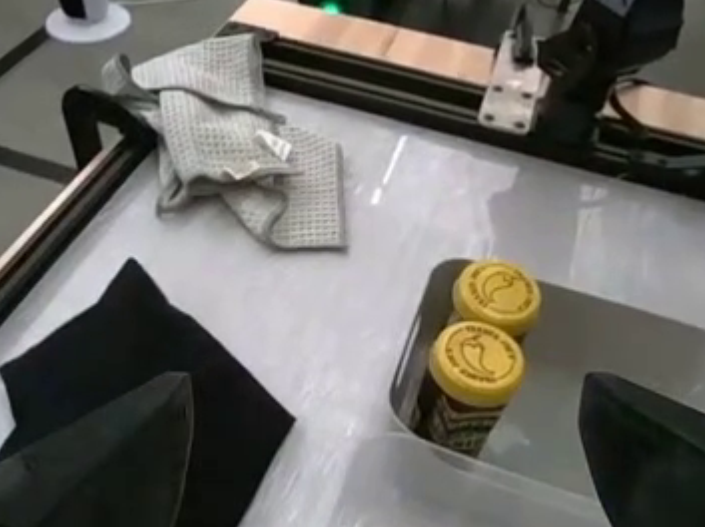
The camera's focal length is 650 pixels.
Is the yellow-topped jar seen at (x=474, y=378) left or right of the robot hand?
right
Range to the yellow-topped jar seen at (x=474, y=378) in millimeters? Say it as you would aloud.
three hundred thirty-two millimetres
